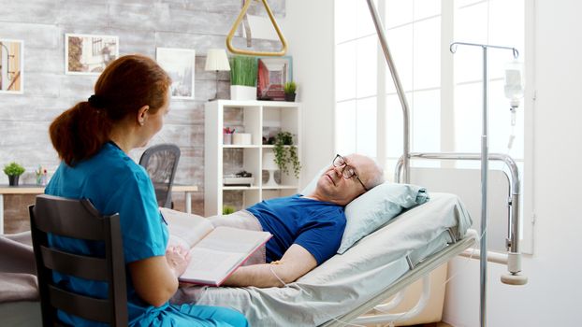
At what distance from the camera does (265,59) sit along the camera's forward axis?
559cm

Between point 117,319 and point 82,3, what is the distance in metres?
4.11

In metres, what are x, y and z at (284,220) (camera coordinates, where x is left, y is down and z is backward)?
(0.02, 0.22, -2.62)

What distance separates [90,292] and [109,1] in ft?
13.2

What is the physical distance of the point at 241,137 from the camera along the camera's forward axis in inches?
209

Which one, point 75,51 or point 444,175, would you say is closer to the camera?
point 444,175

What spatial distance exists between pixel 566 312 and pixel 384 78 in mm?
1955

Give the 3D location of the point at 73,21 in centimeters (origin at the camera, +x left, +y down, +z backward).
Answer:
(166, -109, -513)

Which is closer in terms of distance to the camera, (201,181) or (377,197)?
(377,197)

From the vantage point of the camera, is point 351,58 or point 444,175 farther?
point 351,58

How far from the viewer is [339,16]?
500 cm

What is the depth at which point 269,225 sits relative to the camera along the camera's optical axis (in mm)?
2625

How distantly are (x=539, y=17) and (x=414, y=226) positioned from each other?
1.49 metres

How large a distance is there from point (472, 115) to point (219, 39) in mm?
2582

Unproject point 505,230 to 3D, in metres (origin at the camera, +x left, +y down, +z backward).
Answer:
(-0.80, 0.25, -2.49)

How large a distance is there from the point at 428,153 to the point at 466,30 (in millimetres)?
1292

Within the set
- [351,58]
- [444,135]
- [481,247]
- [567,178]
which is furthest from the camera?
[351,58]

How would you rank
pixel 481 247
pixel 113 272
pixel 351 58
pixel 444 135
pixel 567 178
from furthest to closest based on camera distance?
pixel 351 58 > pixel 444 135 > pixel 567 178 > pixel 481 247 > pixel 113 272

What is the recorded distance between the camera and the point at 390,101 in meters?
4.39

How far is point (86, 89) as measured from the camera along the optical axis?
5.18 meters

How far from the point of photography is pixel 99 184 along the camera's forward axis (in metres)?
1.60

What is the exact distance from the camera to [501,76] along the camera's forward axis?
3.50m

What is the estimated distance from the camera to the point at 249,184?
538 cm
